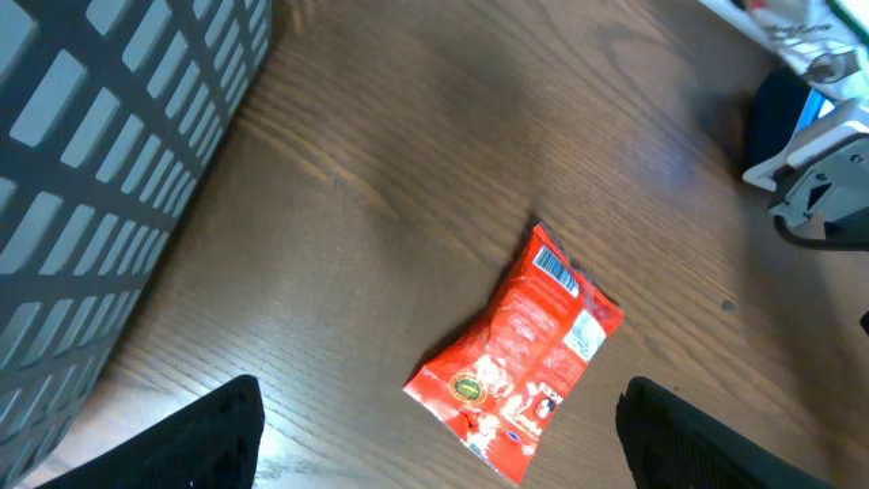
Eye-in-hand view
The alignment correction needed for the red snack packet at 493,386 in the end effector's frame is 1.7 in to the right and 6.5 in down.
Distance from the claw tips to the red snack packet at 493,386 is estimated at 9.7 in.
